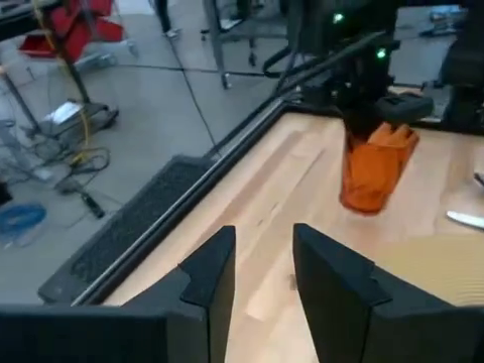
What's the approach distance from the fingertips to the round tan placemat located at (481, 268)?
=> 24.2 cm
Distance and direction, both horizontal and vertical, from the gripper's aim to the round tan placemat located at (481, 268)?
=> 29.2 cm to the right and 17.6 cm down
